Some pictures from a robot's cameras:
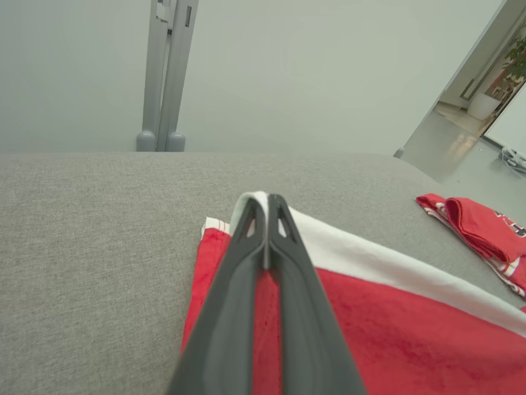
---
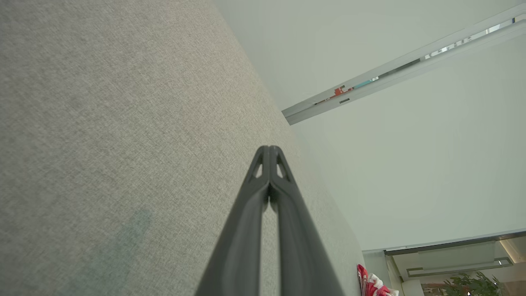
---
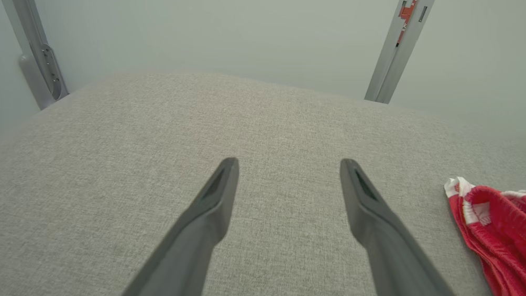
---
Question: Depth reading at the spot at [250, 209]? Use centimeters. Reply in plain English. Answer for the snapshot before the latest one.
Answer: 6.6 cm or so.

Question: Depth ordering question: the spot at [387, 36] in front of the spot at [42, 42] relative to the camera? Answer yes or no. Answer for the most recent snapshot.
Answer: Yes

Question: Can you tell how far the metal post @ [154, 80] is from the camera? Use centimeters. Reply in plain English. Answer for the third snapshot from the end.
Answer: Approximately 52.7 cm.

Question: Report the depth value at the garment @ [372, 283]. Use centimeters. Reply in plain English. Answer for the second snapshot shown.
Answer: Approximately 48.7 cm.

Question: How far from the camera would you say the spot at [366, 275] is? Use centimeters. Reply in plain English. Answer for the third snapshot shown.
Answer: It's about 17.5 cm away.

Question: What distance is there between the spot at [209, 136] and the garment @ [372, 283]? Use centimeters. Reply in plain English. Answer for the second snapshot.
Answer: 56.0 cm

